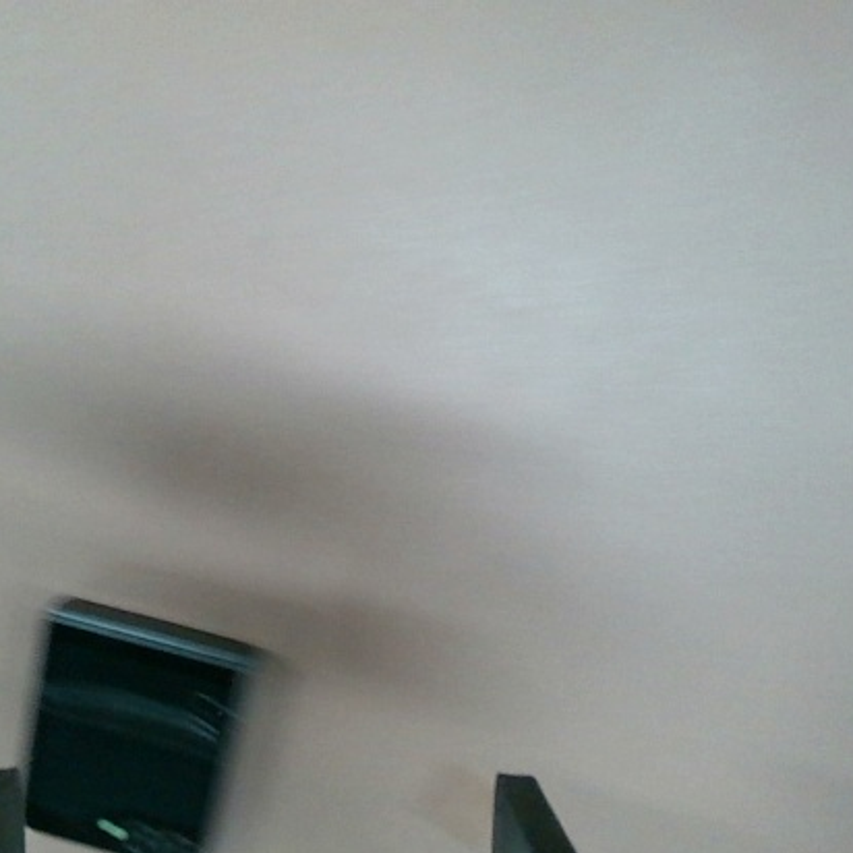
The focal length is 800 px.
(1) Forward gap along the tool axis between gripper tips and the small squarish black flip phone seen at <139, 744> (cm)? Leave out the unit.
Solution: 10.4
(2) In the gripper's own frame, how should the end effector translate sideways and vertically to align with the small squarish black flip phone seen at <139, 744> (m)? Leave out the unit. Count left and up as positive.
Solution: (0.049, -0.035)
